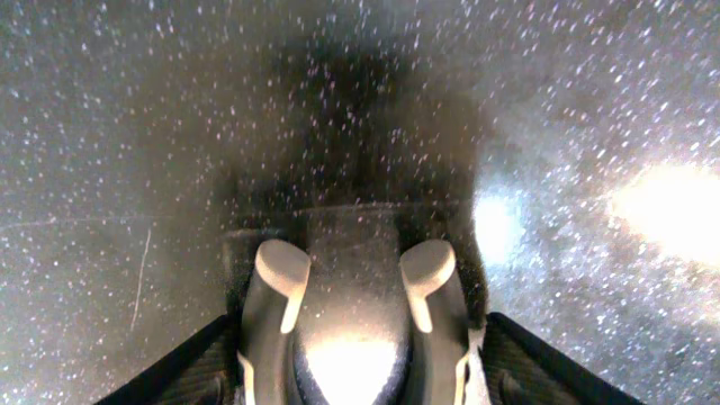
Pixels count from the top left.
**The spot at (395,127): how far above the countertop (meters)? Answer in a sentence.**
It's 0.00 meters up.

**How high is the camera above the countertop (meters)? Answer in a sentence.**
It's 0.08 meters up.

